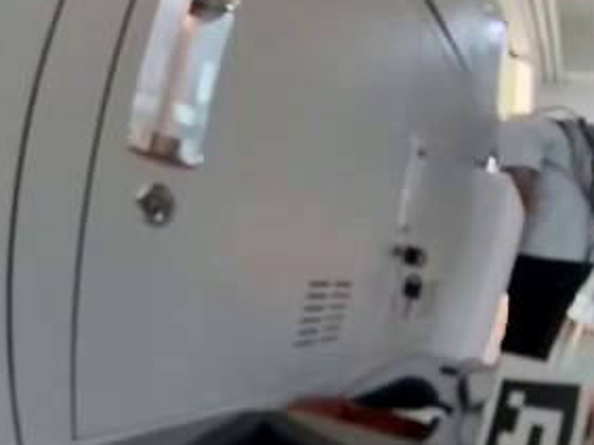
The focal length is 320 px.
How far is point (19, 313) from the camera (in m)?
0.127
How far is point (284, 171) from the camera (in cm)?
21.3
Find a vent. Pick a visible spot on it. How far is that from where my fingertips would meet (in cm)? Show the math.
Where the fingertips would meet: pixel (278, 402), depth ≈ 11.0 cm
Vent: pixel (326, 303), depth ≈ 28.2 cm
Forward = object depth - fingertip depth = 28.2 - 11.0 = 17.2 cm
Right of the fingertips ≈ 5.5 cm
Down from the fingertips ≈ -1.1 cm
Total distance = √(forward² + right² + down²) = √(17.2² + 5.5² + (-1.1)²) = 18.1 cm
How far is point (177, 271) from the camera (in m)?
0.178
